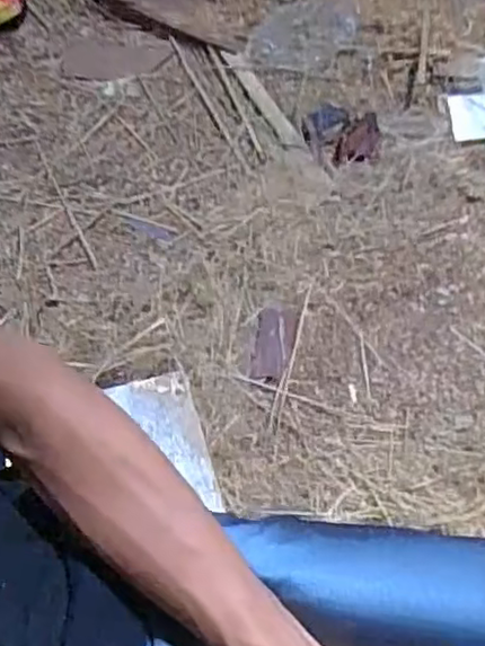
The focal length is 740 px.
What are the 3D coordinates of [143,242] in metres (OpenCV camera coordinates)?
(-0.124, -0.099, 0.928)

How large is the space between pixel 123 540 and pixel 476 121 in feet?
2.67

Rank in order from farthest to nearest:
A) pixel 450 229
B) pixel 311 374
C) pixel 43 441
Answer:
pixel 450 229, pixel 311 374, pixel 43 441

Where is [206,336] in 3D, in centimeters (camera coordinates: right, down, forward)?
(-4.2, 1.7, 85.6)

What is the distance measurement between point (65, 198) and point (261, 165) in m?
0.26

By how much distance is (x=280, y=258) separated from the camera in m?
0.92

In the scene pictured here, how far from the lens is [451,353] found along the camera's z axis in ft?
2.93

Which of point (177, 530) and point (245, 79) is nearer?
point (177, 530)

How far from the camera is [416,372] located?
2.879 ft

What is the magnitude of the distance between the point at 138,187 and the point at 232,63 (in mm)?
245

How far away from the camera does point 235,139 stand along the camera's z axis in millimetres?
1006

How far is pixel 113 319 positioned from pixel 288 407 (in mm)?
224

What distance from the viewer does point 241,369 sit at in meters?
0.84

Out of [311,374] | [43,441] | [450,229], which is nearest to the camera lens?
[43,441]

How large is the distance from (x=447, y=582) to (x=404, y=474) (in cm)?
43.1

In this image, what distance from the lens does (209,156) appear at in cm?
100.5

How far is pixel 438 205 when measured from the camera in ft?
3.19

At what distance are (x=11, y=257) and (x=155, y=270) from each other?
18.0cm

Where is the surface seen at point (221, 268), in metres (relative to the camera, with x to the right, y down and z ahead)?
(-0.027, -0.065, 0.919)

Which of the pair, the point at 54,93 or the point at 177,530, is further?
the point at 54,93

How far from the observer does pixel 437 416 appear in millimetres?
846

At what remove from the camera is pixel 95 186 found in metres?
0.96
